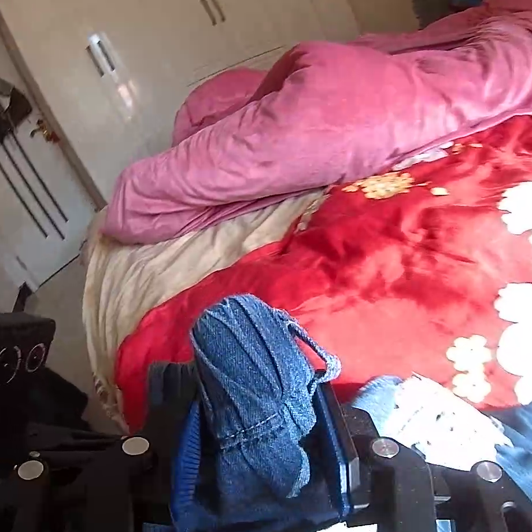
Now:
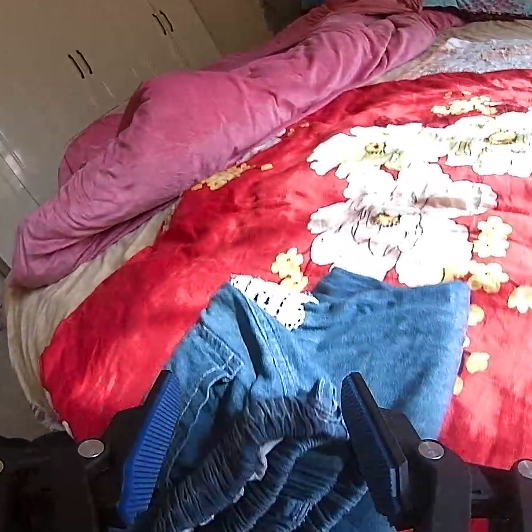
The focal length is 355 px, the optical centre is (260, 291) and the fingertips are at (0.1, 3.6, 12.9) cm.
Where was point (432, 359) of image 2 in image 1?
out of view
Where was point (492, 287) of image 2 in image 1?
out of view
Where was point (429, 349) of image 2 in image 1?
out of view
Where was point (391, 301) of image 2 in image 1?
out of view
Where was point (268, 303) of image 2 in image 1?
[454, 431]
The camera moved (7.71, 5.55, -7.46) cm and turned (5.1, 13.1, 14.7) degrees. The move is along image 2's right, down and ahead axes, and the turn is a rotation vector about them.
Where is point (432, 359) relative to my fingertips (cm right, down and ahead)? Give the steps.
Same point in image 1: out of view, so can't triangulate
Depth ≈ 16.4 cm
Right of the camera ≈ 8.8 cm
Down from the camera ≈ 3.5 cm
From the fingertips = (right, down, depth) − fingertips = (8.8, 3.5, 16.4) − (0.1, 3.6, 12.9) = (8.7, -0.1, 3.5) cm
Is that point where the fingertips would close? no
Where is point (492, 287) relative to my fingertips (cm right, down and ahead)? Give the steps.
Same point in image 1: out of view, so can't triangulate
Depth ≈ 19.7 cm
Right of the camera ≈ 15.2 cm
Down from the camera ≈ -0.3 cm
From the fingertips = (right, down, depth) − fingertips = (15.2, -0.3, 19.7) − (0.1, 3.6, 12.9) = (15.1, -3.9, 6.8) cm
Is that point where the fingertips would close? no
